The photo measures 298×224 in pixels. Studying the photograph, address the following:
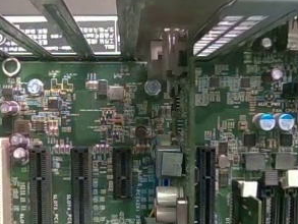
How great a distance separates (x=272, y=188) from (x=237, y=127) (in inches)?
1.37

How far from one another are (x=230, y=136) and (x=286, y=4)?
4.44 inches

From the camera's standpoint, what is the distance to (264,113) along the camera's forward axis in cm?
20.2

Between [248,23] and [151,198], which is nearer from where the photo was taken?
[248,23]

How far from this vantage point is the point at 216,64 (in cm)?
20.4

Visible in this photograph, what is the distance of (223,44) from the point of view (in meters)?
0.157

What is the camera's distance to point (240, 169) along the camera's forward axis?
0.204m

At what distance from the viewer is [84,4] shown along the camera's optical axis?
0.356ft

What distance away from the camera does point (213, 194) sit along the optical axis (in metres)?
0.198

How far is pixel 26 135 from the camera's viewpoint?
0.645 ft

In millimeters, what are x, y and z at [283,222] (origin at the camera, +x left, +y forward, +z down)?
(-69, 203, 57)

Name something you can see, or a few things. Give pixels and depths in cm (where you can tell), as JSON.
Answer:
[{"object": "gpu", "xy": [165, 207]}, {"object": "motherboard", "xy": [68, 95], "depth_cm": 19.9}]

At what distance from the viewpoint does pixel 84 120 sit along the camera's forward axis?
20.0cm

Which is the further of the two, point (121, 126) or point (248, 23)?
point (121, 126)

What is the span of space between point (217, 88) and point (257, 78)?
0.021m

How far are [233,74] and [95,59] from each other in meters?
0.069

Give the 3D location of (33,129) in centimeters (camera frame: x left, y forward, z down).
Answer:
(5.7, 19.8, 0.9)

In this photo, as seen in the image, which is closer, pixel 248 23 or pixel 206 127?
pixel 248 23
